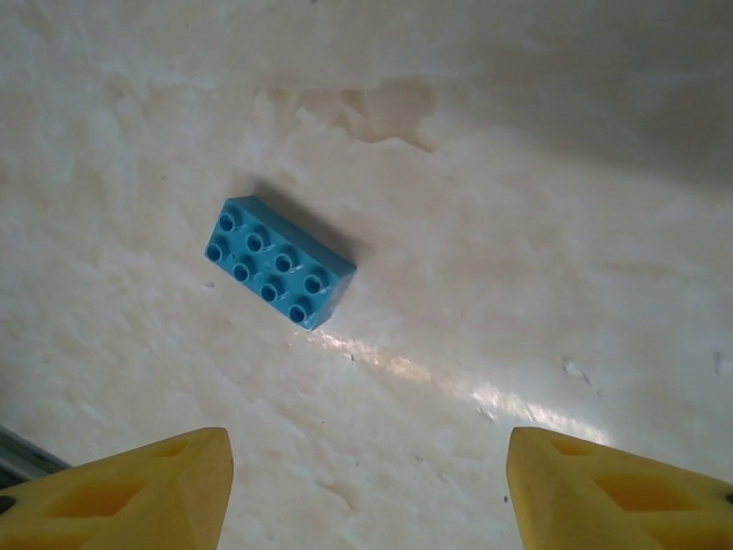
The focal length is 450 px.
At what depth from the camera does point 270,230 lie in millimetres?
194

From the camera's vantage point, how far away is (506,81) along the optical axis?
0.545ft

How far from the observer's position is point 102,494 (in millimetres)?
70

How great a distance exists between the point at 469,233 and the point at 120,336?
0.217 metres

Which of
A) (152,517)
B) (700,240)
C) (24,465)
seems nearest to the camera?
(152,517)

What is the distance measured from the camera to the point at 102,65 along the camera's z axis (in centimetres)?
23.0

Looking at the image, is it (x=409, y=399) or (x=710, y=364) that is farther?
(x=409, y=399)

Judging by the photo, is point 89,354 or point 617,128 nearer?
point 617,128

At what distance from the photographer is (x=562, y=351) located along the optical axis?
0.597 ft

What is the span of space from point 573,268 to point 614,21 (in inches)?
3.39

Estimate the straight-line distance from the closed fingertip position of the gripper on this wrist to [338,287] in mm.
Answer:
107

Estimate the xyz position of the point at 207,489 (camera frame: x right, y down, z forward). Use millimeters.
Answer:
(-29, 38, 81)

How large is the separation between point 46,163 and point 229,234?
0.146 metres

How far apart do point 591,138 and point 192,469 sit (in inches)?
6.38

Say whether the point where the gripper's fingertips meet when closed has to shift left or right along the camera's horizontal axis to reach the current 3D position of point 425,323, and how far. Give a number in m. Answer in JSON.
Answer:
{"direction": "right", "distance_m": 0.025}

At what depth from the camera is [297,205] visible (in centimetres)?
20.9

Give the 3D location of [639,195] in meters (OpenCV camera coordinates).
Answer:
(0.098, -0.030, 0.160)

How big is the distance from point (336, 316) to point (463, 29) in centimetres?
13.2

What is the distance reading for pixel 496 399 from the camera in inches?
7.75

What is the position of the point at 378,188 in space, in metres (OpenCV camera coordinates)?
(0.005, -0.039, 0.193)

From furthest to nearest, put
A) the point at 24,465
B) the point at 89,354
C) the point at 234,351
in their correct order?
the point at 24,465 → the point at 89,354 → the point at 234,351

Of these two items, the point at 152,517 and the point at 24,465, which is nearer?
the point at 152,517

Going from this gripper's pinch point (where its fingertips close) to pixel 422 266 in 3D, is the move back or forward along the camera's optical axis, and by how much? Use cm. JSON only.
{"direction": "forward", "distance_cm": 10.1}

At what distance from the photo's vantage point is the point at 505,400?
0.195m

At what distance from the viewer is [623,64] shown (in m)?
0.152

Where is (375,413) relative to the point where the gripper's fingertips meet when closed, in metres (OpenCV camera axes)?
(0.003, 0.030, 0.127)

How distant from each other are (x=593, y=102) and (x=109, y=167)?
23.7 cm
